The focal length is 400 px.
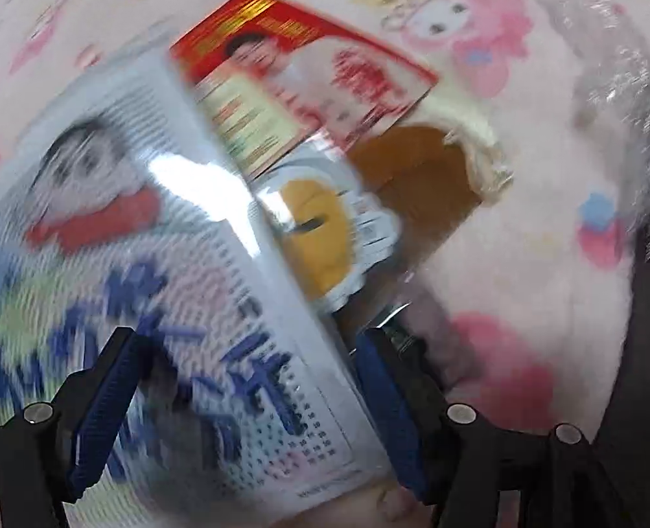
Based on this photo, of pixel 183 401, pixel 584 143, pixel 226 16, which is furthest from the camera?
pixel 226 16

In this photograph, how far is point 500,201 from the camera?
135 millimetres

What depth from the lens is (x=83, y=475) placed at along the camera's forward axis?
64 mm

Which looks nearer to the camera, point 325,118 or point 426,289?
point 426,289

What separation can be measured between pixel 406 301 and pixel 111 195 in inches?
4.28

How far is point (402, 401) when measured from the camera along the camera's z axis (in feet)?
0.290

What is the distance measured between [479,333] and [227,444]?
3.47 inches

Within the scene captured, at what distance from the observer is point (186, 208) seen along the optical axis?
122 millimetres

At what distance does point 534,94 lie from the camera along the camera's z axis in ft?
0.479

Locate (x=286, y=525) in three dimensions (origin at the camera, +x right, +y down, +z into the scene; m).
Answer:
(-0.009, 0.094, 0.120)

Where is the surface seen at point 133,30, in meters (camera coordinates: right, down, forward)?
(-0.116, -0.148, 0.198)

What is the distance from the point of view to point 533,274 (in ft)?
0.424

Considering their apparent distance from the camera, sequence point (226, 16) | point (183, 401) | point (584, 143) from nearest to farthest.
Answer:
point (183, 401), point (584, 143), point (226, 16)

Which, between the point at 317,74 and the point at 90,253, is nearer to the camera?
the point at 90,253

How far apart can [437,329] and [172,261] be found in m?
0.089

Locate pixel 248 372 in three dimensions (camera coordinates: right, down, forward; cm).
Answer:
(-2.1, 3.2, 11.2)

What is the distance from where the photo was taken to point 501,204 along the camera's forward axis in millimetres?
135

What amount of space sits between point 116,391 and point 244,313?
4.3cm

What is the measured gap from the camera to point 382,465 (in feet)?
0.349

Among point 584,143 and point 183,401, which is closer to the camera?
point 183,401

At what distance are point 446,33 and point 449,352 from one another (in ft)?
0.471

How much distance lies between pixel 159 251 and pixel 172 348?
0.105ft

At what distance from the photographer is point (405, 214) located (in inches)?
5.33
